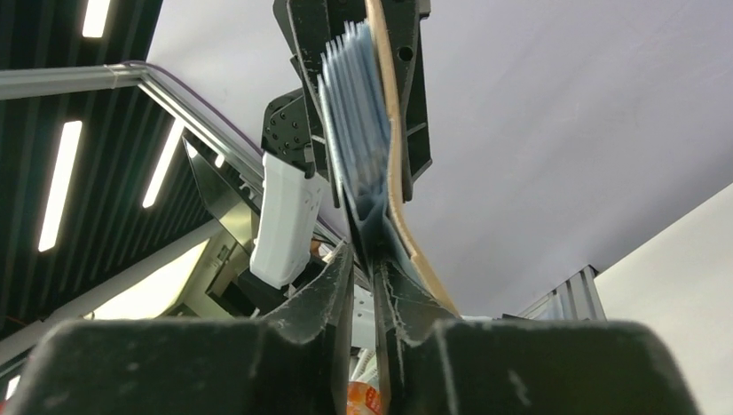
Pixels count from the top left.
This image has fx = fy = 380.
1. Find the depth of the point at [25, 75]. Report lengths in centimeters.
61.2 cm
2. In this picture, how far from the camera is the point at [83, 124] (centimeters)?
250.9 cm
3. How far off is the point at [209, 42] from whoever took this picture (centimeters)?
73.6 cm
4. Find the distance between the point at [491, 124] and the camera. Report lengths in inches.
24.4 in
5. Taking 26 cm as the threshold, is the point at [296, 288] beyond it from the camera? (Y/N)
Y
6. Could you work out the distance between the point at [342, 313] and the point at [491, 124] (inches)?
23.4 in
